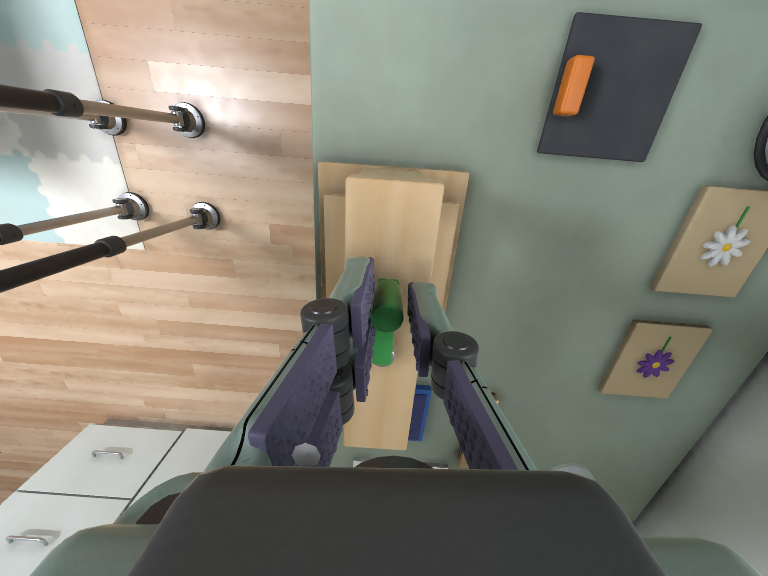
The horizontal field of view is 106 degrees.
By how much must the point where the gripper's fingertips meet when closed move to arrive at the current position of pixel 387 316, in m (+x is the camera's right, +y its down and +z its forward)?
(-0.002, 0.000, -0.004)

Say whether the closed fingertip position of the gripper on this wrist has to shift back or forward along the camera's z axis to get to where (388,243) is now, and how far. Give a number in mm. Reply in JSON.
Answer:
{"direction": "forward", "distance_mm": 26}

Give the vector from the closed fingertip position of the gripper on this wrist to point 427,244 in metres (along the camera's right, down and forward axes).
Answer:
(0.020, -0.036, 0.025)

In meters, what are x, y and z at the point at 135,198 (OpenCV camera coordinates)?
(-0.860, -0.310, 1.007)

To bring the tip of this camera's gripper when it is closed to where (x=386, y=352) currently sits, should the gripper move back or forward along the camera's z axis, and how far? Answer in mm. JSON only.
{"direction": "forward", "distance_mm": 40}

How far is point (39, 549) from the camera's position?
0.985 metres

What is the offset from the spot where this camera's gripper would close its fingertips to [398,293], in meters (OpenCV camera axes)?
(0.004, -0.010, 0.010)

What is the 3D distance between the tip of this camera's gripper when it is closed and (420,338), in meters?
0.032

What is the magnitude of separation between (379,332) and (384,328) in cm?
3.6

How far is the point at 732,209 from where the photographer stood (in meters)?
0.280

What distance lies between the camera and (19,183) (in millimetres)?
1013

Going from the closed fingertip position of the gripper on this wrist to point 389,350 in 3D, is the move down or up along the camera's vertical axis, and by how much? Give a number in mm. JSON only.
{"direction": "down", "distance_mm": 24}

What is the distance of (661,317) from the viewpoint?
0.342 meters

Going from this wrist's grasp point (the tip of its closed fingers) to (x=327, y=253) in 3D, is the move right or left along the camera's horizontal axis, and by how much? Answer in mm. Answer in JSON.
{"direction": "left", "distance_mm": 57}

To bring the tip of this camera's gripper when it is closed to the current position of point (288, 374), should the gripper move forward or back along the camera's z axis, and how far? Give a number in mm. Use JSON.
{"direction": "back", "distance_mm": 66}

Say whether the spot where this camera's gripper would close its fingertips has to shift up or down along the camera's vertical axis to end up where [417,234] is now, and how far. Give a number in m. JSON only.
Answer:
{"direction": "up", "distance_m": 0.041}

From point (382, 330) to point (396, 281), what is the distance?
0.033 metres

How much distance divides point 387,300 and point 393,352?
0.055 metres

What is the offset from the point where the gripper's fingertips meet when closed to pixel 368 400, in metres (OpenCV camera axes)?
(-0.014, 0.068, 0.075)

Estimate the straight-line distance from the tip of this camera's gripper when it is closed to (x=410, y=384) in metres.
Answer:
0.088
